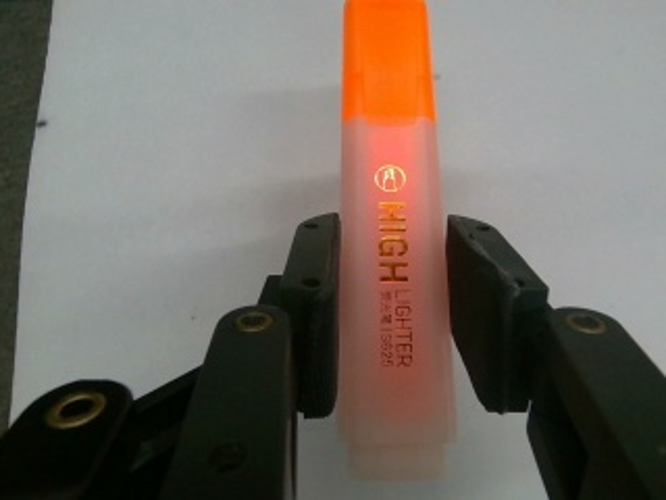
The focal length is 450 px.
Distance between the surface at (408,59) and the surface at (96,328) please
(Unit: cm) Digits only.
12.1
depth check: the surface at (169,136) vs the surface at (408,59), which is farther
surface at (169,136)
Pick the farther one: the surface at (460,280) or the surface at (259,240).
surface at (259,240)
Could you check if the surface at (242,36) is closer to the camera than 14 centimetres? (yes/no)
no
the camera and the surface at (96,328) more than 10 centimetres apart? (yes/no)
yes
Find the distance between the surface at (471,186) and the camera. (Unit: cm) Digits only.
17.1
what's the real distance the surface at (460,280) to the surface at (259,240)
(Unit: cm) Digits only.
8.6
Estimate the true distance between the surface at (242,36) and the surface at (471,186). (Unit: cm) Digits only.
11.7
